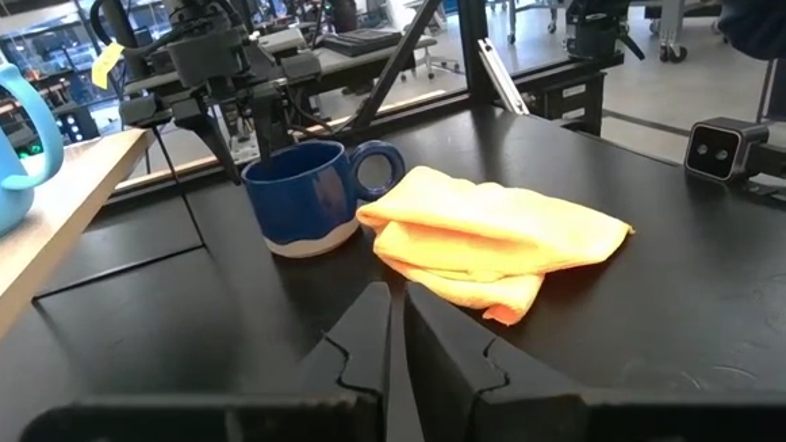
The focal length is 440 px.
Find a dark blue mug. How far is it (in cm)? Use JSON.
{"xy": [303, 185], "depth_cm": 38.9}
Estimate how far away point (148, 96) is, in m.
0.375
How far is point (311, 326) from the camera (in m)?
0.336
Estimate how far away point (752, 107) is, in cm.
244.0
